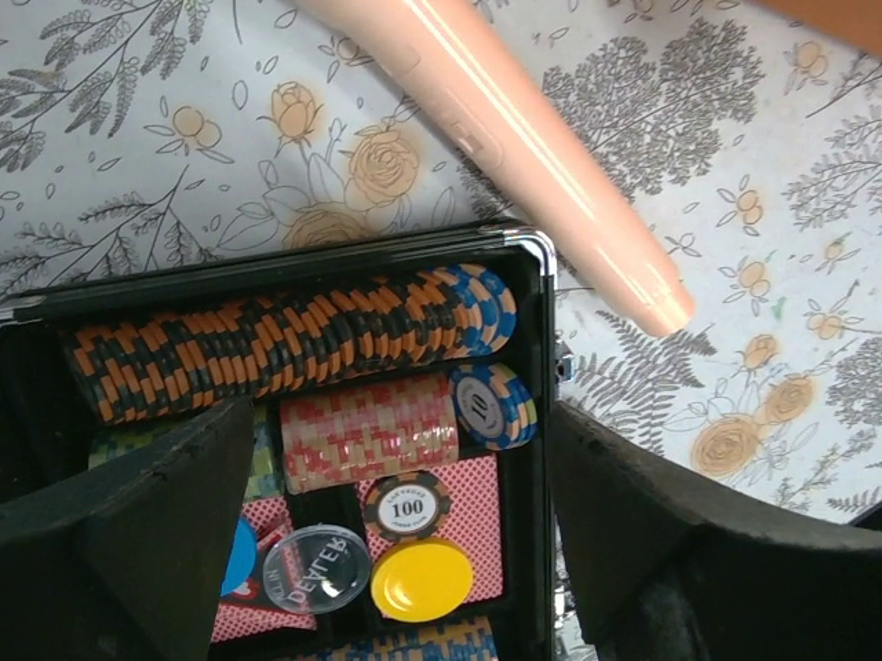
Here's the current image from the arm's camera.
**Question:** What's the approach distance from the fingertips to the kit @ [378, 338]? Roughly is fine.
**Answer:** ~6 cm

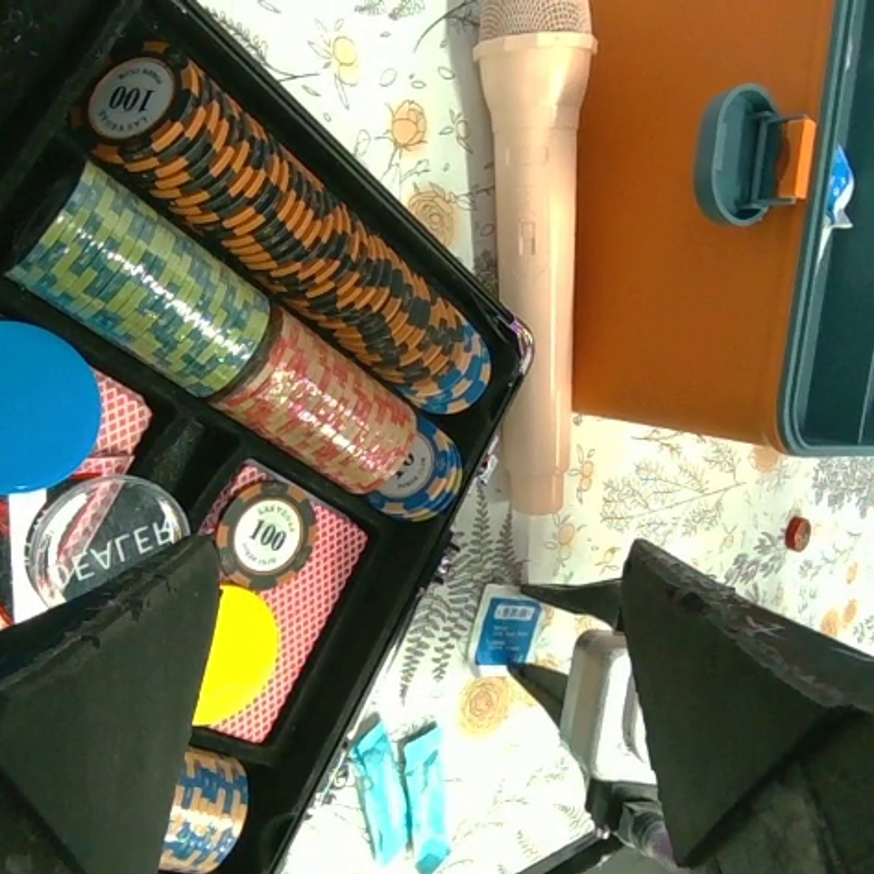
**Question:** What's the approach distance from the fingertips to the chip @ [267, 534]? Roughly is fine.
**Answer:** ~8 cm

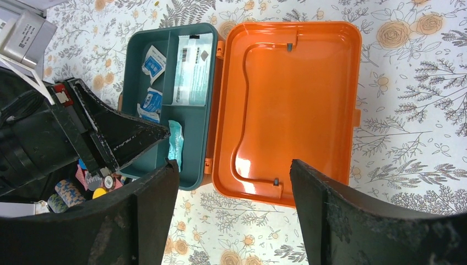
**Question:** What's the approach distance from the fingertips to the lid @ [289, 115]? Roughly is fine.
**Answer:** ~13 cm

